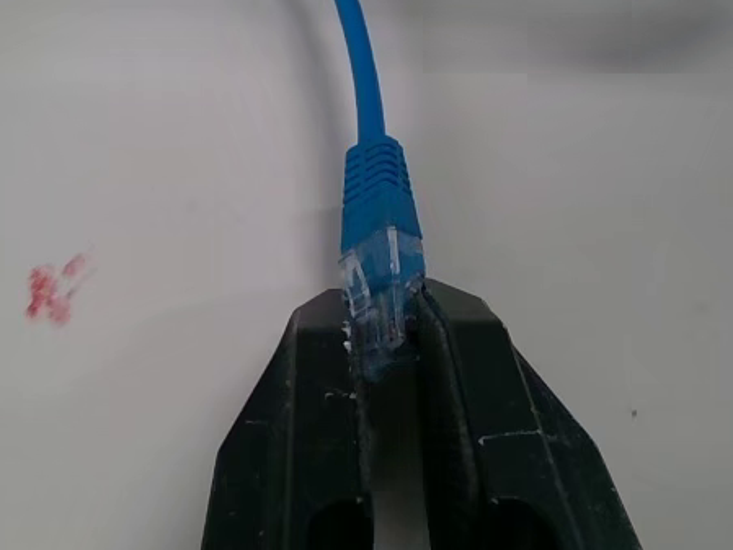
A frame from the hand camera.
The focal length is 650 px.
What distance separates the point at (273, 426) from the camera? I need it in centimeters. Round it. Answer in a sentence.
The point at (273, 426) sits 7 centimeters from the camera.
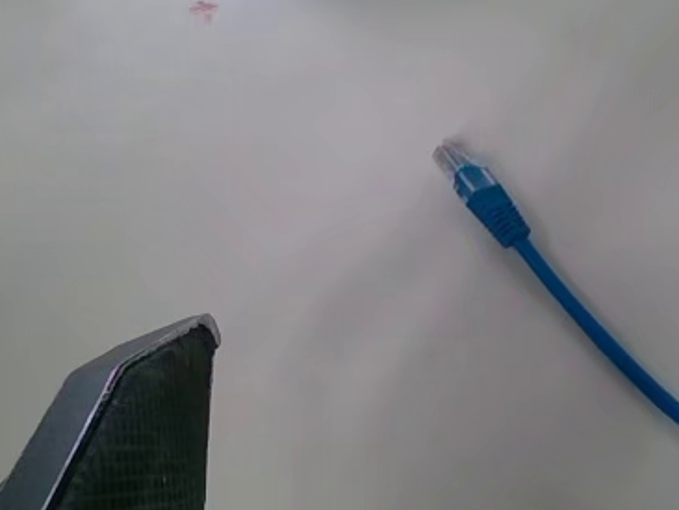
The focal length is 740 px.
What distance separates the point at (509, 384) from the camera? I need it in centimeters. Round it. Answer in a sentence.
The point at (509, 384) sits 20 centimeters from the camera.
